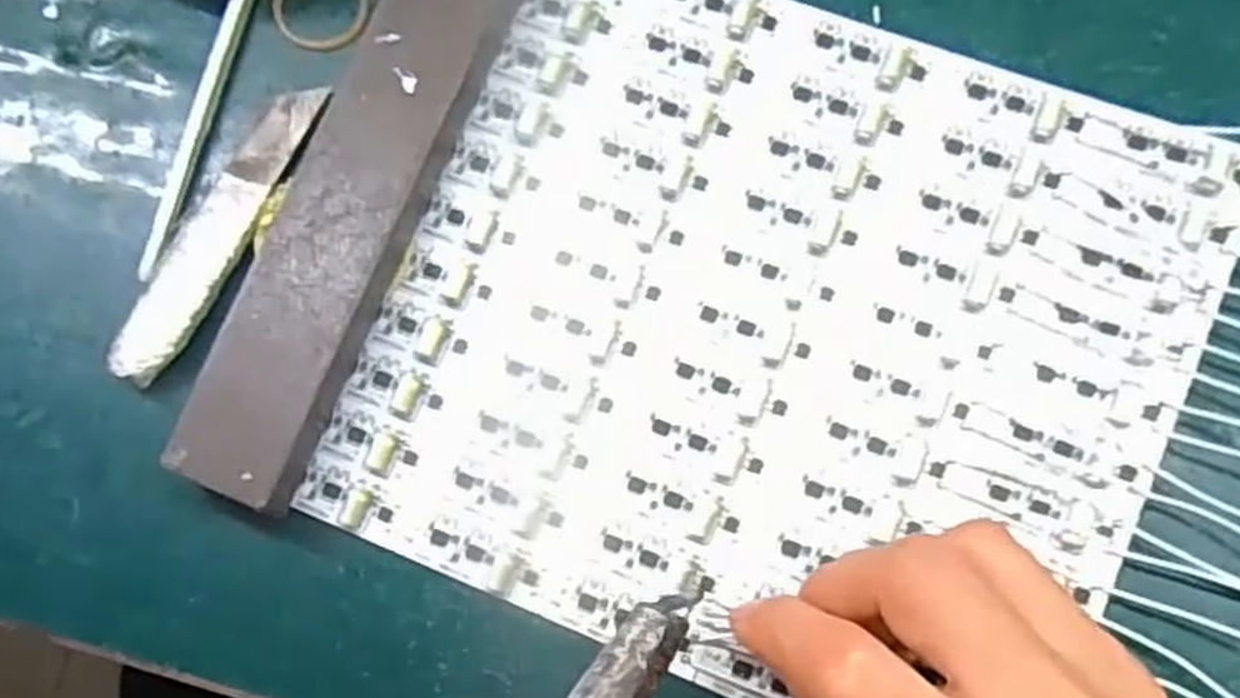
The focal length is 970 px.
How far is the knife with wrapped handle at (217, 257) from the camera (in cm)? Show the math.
Opposite edges: (305, 90), (125, 381)
Physical span ≈ 10.4 cm
Span in pixels = √((305 − 125)² + (381 − 90)²) = 342 px
Depth = focal length × physical span / span in pixels = 970 × 10.4 / 342 = 29.5 cm
